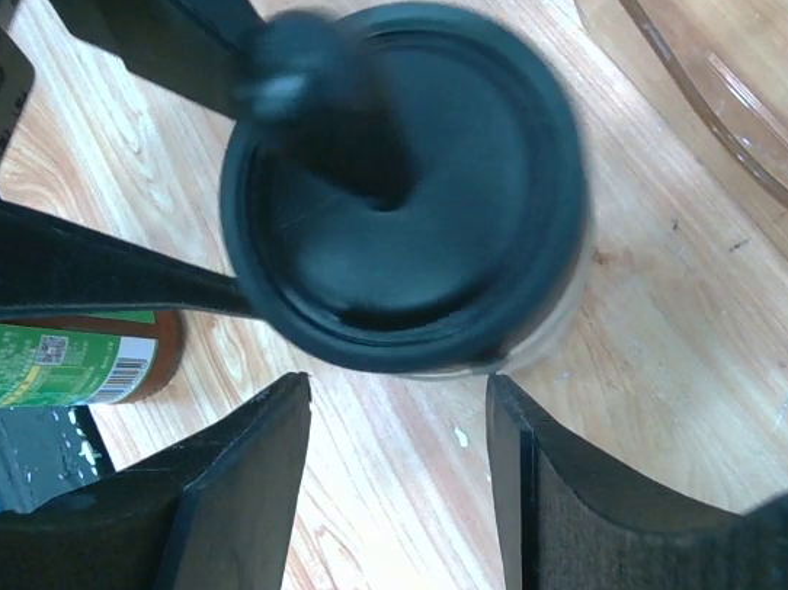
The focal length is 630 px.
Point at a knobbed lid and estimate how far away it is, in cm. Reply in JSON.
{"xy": [406, 288], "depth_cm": 10.7}
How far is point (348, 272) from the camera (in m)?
0.108
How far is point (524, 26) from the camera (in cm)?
21.3
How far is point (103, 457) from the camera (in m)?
0.266
